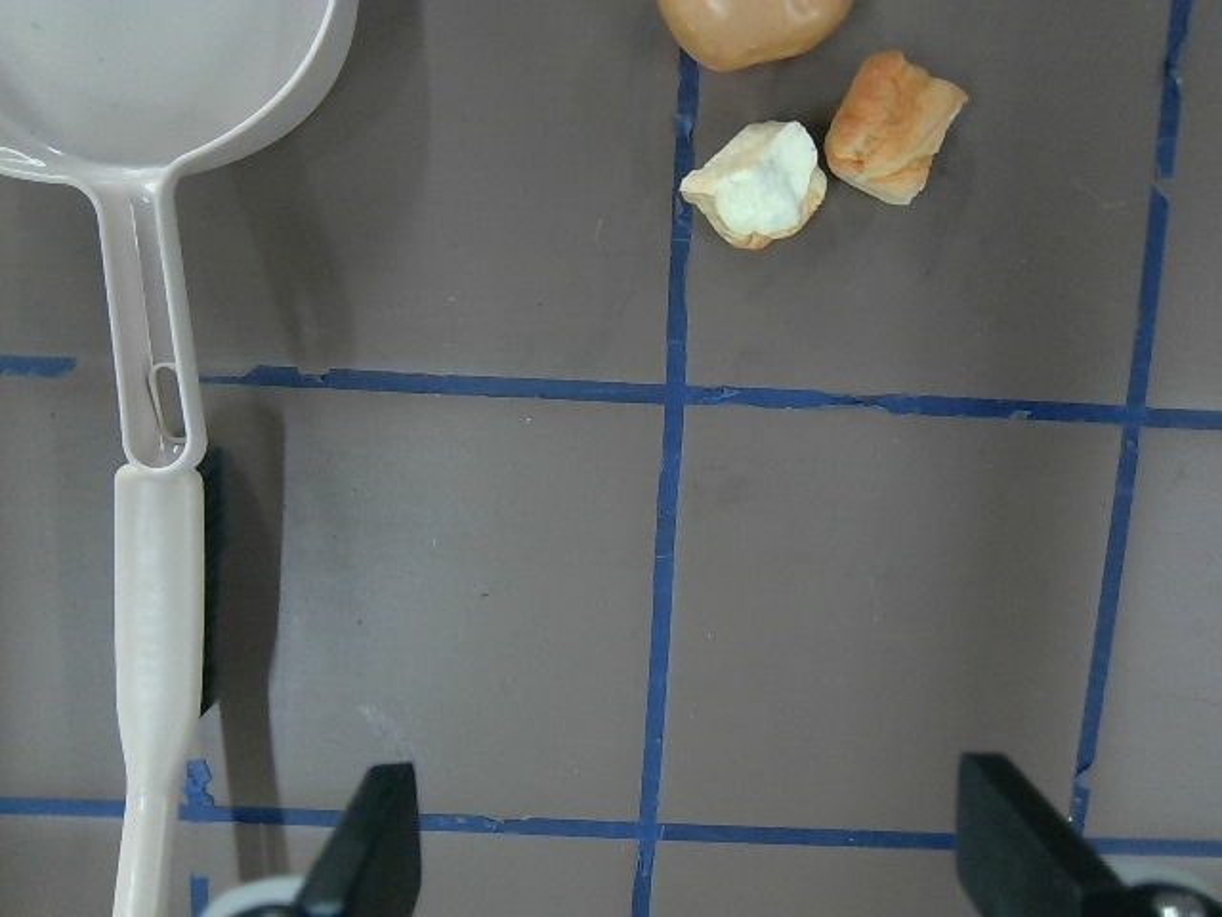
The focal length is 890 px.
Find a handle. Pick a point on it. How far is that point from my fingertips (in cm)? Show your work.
Where the fingertips would meet: at (680, 778), depth ~ 16.0 cm
Handle: at (159, 507), depth ~ 40.4 cm
Forward = object depth - fingertip depth = 40.4 - 16.0 = 24.4 cm
Right of the fingertips ~ -21.9 cm
Down from the fingertips ~ -3.6 cm
Distance = sqrt(forward**2 + right**2 + down**2) = sqrt(24.4**2 + (-21.9)**2 + (-3.6)**2) = 33.0 cm
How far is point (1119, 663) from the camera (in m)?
0.47
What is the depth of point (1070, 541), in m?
0.46
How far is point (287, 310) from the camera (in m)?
0.44
